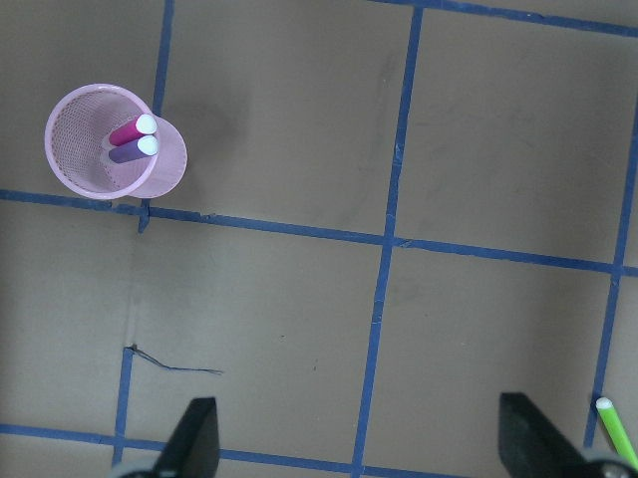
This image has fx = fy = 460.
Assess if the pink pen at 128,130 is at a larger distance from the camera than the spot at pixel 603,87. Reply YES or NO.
NO
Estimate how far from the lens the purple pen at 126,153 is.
Around 37 centimeters
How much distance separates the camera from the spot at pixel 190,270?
Around 47 centimeters
